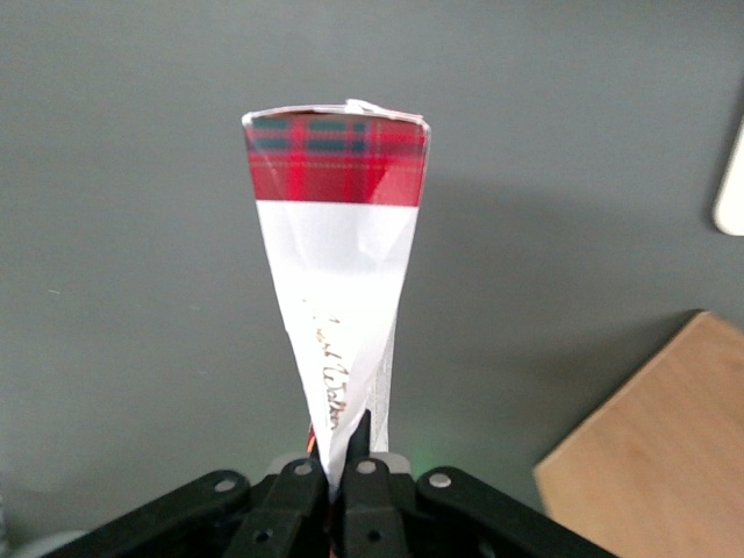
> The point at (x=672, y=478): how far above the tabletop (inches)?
Approx. 6.2 inches
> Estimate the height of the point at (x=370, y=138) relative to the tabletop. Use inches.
Approx. 17.3 inches
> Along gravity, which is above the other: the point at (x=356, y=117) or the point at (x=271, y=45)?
The point at (x=356, y=117)
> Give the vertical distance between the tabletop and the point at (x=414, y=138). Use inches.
Approx. 17.2 inches
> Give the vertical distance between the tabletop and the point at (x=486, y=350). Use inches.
Approx. 0.0 inches
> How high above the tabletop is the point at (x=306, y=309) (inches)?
Approx. 17.9 inches
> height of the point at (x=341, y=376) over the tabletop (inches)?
Approx. 18.1 inches
